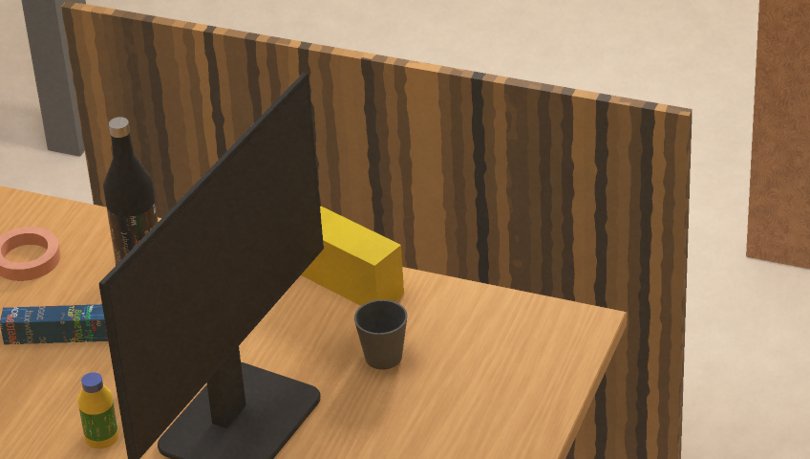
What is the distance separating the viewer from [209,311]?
10.903ft

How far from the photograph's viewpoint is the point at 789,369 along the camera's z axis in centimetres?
463.7

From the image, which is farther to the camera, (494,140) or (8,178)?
(8,178)

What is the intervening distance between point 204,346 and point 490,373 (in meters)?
0.47

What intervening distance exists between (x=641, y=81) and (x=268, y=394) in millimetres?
2104

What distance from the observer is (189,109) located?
416.7 centimetres

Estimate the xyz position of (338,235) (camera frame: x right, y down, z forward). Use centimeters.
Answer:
(-10.3, 1.0, 369.1)

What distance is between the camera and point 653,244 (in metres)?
3.97

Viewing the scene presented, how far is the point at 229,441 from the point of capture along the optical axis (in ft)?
11.38

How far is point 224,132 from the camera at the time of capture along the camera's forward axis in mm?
4169

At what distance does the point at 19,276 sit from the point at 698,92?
2075mm

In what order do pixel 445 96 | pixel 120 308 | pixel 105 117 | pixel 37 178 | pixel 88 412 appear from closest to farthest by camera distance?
pixel 120 308, pixel 88 412, pixel 445 96, pixel 105 117, pixel 37 178

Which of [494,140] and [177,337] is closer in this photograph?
[177,337]

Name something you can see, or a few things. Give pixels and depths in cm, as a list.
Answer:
- bottle [127, 193]: 364.5 cm
- block [356, 262]: 365.6 cm

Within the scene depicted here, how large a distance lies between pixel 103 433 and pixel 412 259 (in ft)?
2.92

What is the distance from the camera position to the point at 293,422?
3.49 metres

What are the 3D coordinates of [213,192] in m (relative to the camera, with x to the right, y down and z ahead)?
(-0.261, -0.050, 3.242)

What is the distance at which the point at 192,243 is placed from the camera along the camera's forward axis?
3.23 metres
